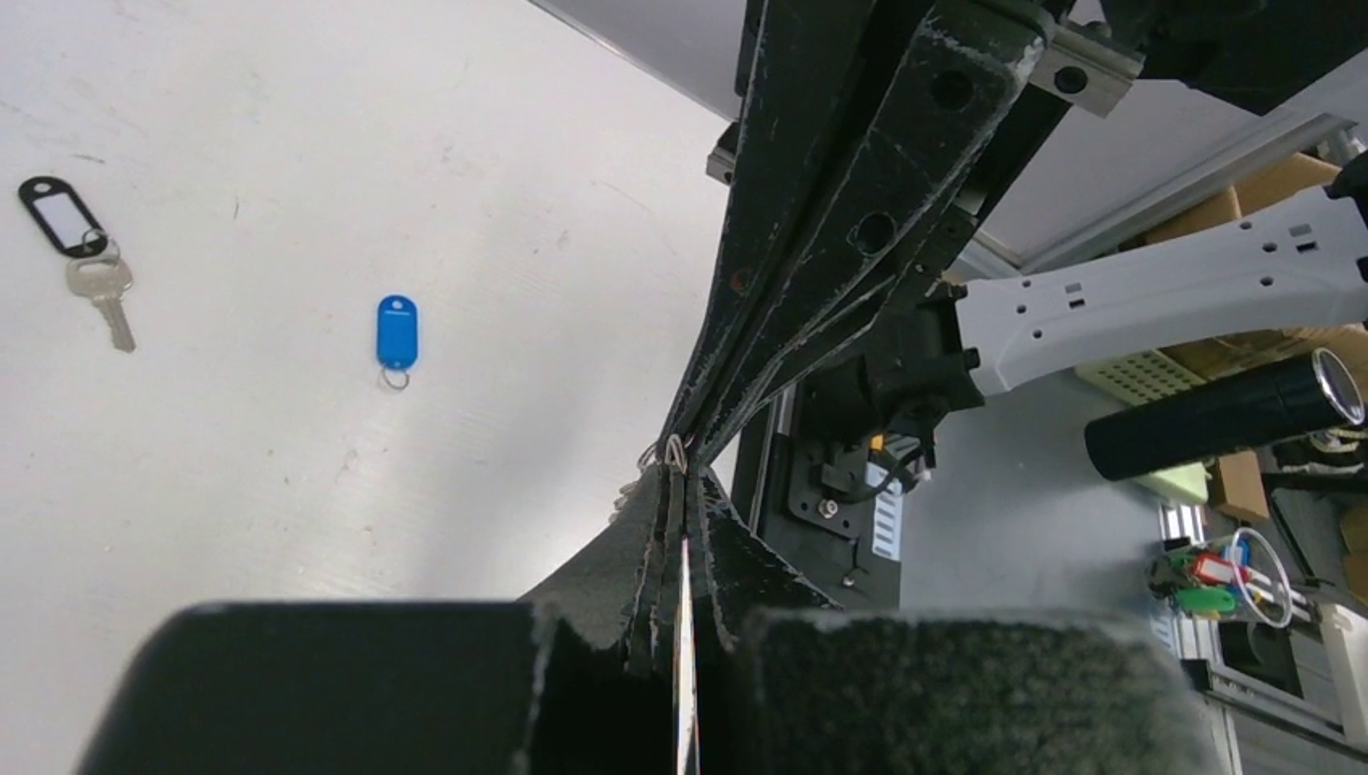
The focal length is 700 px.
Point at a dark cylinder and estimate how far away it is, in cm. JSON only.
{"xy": [1284, 399], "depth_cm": 59.6}
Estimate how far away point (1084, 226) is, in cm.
77.8
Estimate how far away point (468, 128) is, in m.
0.49
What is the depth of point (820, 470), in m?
0.53
